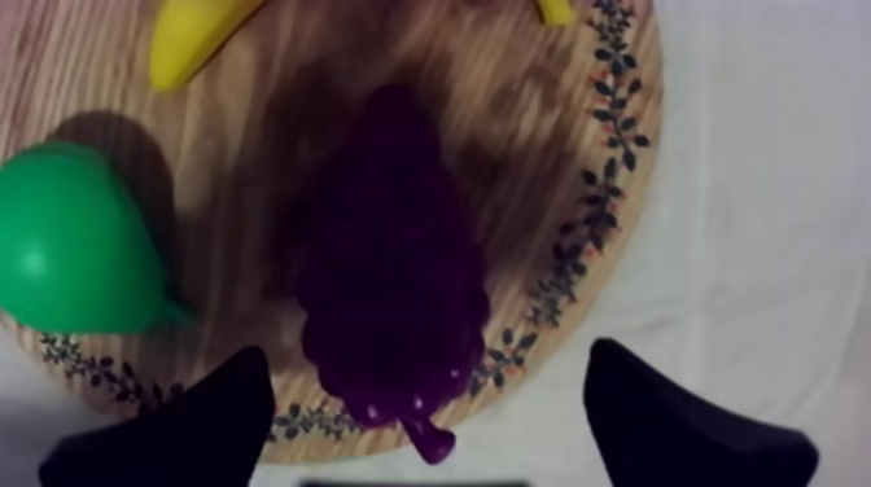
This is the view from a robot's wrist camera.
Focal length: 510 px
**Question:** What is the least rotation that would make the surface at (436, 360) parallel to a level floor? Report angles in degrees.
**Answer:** About 7°

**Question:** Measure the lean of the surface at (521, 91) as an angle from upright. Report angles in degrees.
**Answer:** About 83°

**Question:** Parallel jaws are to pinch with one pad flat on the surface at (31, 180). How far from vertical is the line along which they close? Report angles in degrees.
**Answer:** About 36°

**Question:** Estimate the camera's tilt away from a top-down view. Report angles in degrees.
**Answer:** About 22°

